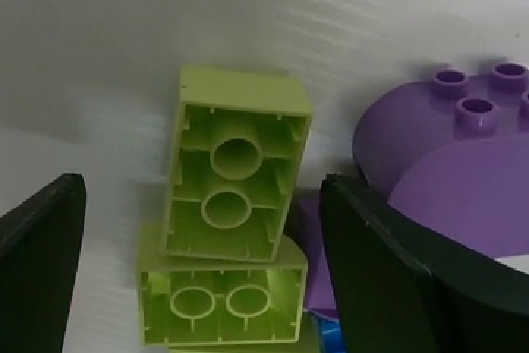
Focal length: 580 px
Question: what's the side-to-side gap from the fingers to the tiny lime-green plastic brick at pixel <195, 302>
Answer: Left 2 millimeters

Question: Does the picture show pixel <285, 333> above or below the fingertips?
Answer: Below

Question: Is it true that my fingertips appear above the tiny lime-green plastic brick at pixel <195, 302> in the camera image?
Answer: Yes

